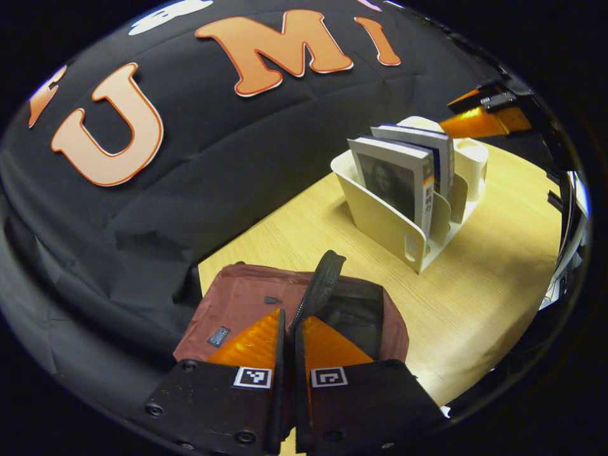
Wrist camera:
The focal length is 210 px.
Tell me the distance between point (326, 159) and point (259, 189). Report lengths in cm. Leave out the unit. 24.3
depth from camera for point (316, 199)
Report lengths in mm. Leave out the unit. 644
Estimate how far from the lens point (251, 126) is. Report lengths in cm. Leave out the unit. 41.1
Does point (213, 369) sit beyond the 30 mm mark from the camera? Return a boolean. True
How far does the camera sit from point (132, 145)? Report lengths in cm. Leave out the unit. 28.2
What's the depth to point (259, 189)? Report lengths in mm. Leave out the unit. 556
